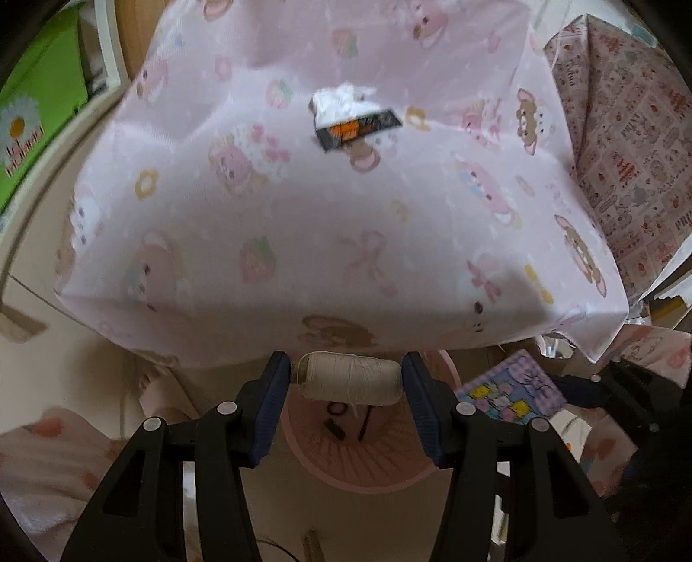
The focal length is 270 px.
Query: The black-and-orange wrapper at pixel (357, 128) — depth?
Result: About 20.4 cm
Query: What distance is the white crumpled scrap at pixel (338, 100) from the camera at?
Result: About 19.8 cm
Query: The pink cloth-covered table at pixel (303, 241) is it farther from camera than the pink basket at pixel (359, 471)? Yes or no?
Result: No
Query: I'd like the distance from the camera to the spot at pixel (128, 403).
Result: About 40.8 cm
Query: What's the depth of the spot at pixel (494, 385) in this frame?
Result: About 13.0 cm
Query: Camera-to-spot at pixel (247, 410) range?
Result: About 7.7 cm
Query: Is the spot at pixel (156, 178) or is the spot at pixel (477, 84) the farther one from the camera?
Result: The spot at pixel (477, 84)
